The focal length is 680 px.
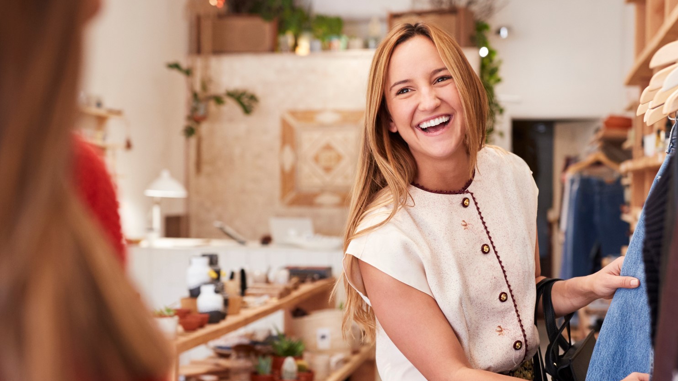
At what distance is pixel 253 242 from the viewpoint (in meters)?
6.08

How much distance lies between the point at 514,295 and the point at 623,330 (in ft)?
0.99

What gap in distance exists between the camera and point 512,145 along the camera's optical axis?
809 centimetres

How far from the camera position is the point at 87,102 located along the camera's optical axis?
205 inches

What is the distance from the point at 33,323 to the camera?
0.56m

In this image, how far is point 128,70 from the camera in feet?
19.8

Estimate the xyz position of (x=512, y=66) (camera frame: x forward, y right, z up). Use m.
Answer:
(7.64, 1.96, 1.41)

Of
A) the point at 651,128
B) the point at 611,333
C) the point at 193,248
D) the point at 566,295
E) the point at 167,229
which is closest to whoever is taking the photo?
the point at 611,333

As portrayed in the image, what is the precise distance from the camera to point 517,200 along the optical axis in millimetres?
1562

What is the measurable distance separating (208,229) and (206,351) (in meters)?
3.69

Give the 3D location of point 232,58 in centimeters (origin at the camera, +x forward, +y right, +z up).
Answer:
(746, -116, 144)

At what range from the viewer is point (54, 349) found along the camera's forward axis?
1.88ft

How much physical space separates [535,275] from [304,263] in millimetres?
3367

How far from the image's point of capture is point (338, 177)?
7.30 meters

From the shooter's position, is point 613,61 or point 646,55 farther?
point 613,61

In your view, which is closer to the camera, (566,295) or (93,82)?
(566,295)

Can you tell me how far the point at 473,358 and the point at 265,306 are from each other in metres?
1.93

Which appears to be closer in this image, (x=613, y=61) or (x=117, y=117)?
(x=117, y=117)

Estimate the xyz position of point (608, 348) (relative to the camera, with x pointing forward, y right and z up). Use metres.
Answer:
(1.21, 0.49, -0.28)

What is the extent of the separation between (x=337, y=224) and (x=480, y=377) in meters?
6.14

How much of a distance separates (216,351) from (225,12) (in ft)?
16.6

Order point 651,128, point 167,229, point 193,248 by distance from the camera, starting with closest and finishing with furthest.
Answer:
point 651,128
point 193,248
point 167,229

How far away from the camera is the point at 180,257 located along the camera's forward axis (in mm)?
5018
